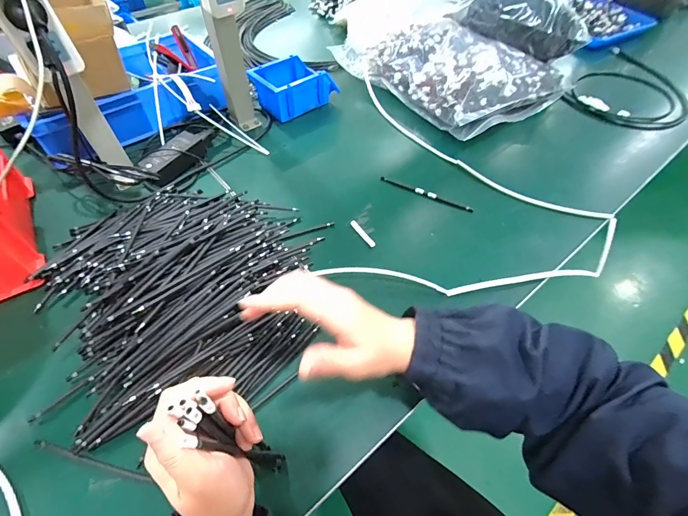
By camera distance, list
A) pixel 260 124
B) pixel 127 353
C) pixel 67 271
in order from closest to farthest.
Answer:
pixel 127 353 → pixel 67 271 → pixel 260 124

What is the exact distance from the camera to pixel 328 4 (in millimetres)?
1029

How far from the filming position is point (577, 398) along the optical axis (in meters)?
0.317

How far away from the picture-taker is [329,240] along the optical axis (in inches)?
20.98

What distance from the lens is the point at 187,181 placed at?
1.994ft

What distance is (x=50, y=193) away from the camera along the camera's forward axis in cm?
58.8

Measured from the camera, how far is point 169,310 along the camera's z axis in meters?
0.389

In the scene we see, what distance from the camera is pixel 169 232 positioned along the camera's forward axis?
1.445ft

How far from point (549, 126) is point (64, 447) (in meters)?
0.960

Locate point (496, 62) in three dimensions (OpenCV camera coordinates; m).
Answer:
(0.292, -0.376, 0.690)

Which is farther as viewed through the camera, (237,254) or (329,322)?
(237,254)

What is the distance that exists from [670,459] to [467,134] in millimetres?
550

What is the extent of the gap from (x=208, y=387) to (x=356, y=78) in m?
0.749

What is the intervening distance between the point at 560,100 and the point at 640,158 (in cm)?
19.6

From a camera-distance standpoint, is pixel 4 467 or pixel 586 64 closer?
pixel 4 467

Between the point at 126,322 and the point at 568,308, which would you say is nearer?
the point at 126,322

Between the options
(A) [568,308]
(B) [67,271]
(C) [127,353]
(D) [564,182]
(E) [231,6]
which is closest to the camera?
(C) [127,353]

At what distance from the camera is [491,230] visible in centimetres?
57.8

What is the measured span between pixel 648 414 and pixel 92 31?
0.824 meters

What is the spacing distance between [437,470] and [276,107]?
69.3 cm

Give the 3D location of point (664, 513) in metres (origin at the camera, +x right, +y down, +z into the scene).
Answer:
(0.212, 0.169, 0.238)

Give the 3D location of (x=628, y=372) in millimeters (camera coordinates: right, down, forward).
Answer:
(256, 103, 324)

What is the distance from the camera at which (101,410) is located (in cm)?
36.7
